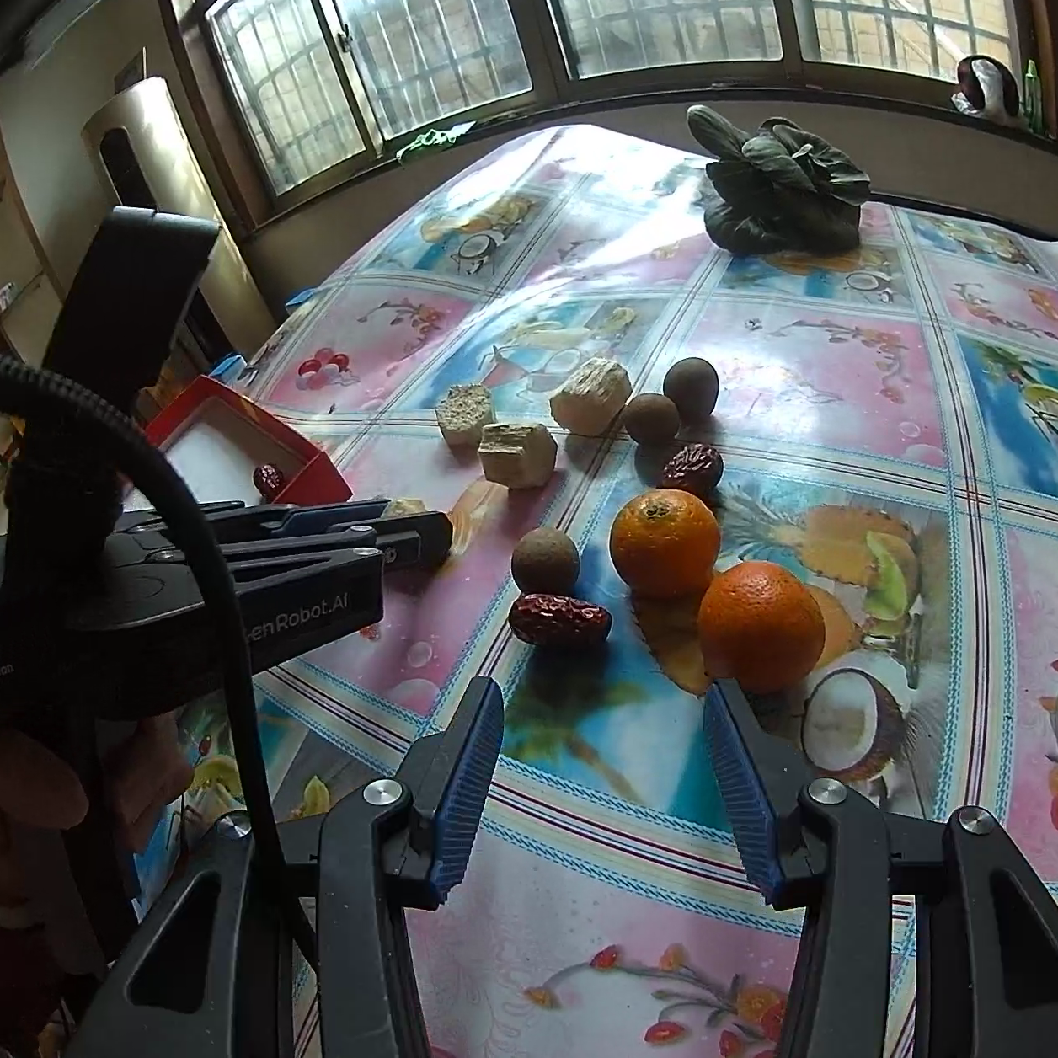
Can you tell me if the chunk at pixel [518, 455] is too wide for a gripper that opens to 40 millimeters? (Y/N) N.
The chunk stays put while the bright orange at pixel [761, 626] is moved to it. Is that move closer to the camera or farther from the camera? farther
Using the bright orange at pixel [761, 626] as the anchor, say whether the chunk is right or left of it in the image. left
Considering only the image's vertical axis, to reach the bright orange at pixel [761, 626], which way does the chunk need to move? down
